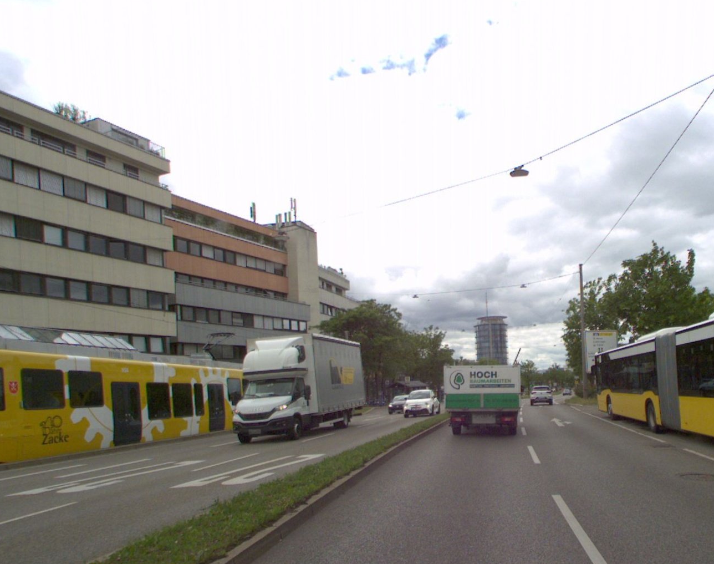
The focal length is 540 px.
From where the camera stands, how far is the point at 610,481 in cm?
735

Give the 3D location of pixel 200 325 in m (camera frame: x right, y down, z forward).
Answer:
(-15.64, 4.81, 60.54)

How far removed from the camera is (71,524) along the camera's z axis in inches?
277

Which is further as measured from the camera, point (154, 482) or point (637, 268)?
point (637, 268)

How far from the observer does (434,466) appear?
31.2 feet

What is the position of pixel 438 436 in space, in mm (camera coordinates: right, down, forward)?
(2443, 4473, 15283)

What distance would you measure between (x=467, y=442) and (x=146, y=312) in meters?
41.9

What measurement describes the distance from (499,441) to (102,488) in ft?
29.5

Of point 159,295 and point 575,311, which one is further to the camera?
point 159,295

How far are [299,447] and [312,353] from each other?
220 inches

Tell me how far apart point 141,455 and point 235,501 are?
1178cm

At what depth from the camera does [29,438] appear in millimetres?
16910

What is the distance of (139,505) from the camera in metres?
7.89

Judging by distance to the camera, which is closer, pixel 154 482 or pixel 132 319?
pixel 154 482

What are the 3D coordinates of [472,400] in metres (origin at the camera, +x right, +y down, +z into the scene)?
(3.22, 3.16, 14.24)

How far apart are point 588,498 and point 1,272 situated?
44.7 metres

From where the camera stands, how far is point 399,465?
9826 mm

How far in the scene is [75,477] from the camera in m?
12.4

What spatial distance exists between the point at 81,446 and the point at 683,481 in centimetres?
1810

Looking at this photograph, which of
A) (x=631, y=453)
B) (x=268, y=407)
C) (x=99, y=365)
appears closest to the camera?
(x=631, y=453)

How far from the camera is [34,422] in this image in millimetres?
17223

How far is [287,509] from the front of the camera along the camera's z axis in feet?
19.2

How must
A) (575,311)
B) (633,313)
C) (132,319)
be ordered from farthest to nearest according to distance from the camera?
(132,319) > (575,311) > (633,313)
